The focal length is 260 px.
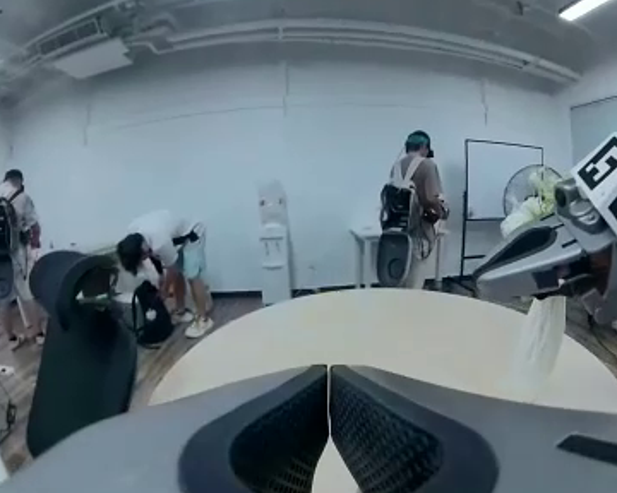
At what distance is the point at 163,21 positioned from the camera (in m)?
1.83

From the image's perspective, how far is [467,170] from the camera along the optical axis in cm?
241.4

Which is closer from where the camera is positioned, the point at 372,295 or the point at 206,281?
the point at 372,295

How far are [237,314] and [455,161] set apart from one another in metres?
2.91

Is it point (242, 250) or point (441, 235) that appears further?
point (242, 250)

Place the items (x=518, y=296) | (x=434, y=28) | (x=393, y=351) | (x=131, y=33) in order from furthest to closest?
(x=434, y=28)
(x=131, y=33)
(x=393, y=351)
(x=518, y=296)

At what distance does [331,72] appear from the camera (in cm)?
245.8

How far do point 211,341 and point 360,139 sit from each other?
8.278 feet

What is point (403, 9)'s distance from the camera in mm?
2118

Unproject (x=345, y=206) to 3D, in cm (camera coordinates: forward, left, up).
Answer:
(271.9, -39.2, 43.1)

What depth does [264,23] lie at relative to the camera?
6.139 feet

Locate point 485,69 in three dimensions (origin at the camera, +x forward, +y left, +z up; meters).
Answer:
(2.451, -2.215, 2.233)

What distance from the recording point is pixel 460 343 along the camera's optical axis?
576 mm

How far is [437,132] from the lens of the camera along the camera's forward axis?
2592mm

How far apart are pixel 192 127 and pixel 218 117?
30.4 cm

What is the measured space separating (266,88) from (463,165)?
93.95 inches

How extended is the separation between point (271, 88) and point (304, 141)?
2.247 feet

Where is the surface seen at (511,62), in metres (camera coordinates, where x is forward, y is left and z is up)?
(2.079, -2.305, 2.107)

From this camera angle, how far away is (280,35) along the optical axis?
199.1 cm

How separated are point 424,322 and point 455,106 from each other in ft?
9.69

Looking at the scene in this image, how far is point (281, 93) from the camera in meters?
2.49

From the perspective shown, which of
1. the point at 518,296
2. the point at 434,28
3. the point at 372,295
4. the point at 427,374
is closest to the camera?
the point at 518,296

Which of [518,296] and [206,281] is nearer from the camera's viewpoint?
[518,296]
